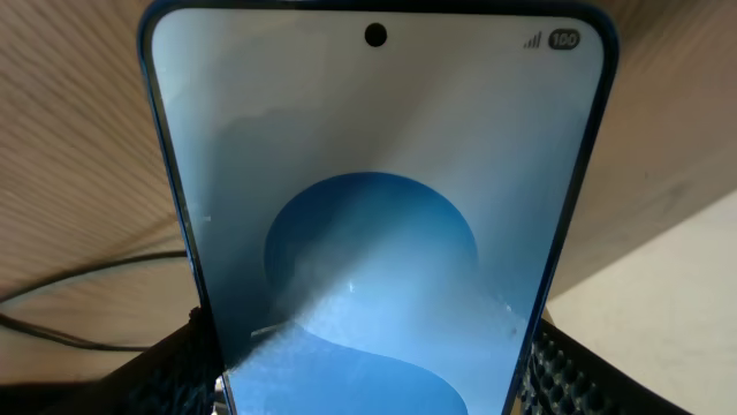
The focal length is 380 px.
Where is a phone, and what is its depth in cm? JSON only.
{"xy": [377, 127], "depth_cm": 6.4}
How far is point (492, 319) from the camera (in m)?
0.081
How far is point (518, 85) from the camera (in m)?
0.060
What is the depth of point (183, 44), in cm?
5.8
